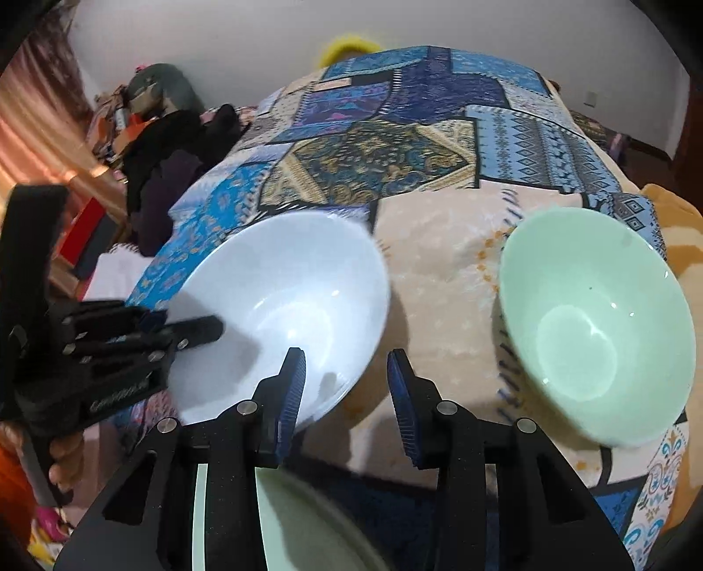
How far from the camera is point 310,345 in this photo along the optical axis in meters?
0.161

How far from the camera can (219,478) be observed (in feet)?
0.157

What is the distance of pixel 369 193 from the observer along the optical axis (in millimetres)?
248

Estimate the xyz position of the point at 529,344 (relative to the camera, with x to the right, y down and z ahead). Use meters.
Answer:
(0.106, 0.030, 0.127)

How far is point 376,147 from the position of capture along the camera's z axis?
261mm

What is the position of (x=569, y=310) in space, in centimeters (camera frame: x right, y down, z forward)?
(14.3, 1.2, 12.8)

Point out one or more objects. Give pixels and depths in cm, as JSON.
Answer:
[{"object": "green plate", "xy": [298, 523], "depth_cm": 8.9}]

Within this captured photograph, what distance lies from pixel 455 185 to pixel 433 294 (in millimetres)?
140

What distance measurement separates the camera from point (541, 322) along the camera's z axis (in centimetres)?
13.1

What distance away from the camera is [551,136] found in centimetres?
21.5

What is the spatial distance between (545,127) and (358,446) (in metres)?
0.389

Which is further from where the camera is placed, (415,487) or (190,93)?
(190,93)

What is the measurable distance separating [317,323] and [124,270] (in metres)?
0.665

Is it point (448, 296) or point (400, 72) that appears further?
point (400, 72)

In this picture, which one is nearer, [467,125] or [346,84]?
[467,125]

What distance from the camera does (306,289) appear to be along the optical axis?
17.4 centimetres

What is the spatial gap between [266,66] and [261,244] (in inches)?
54.50

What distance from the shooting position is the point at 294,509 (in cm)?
9.3
